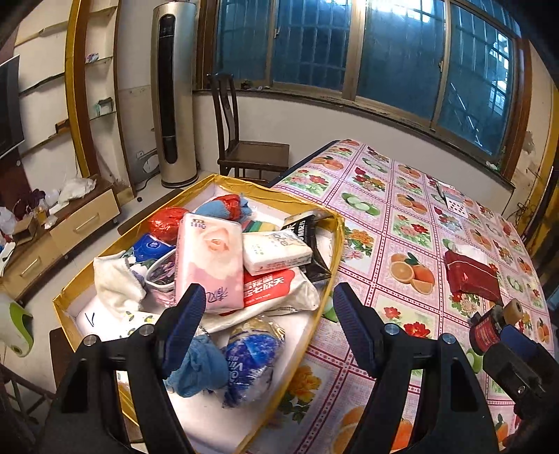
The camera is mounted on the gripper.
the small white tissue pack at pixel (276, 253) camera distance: 19cm
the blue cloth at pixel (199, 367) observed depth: 12cm
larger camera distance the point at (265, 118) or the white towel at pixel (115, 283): the point at (265, 118)
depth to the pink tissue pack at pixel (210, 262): 16cm
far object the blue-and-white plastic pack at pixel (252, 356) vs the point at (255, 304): the point at (255, 304)
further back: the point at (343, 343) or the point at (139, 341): the point at (343, 343)
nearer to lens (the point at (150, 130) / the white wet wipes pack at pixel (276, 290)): the white wet wipes pack at pixel (276, 290)
